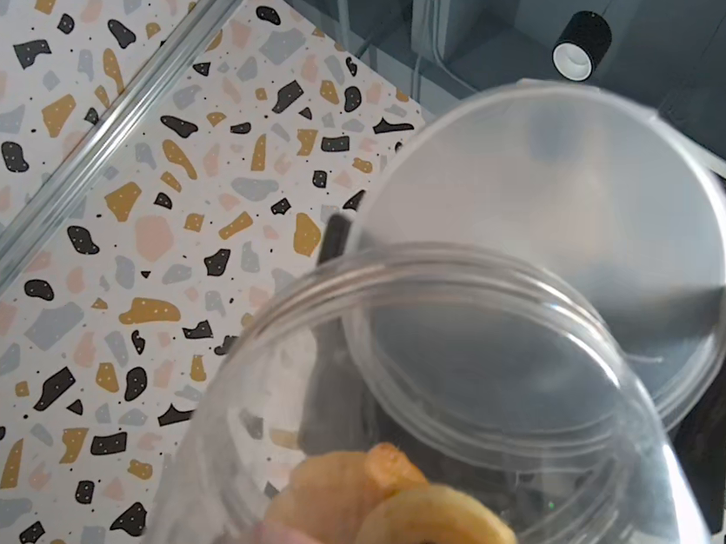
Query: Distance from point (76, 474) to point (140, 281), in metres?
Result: My estimate is 0.240 metres.
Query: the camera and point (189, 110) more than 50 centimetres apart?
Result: yes
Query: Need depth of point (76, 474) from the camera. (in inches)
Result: That's 29.5 inches.
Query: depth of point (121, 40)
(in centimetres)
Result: It's 83.2 centimetres away.
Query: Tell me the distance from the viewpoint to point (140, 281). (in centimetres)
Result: Roughly 82.6 centimetres from the viewpoint.
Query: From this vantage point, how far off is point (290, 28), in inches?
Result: The depth is 37.6 inches.
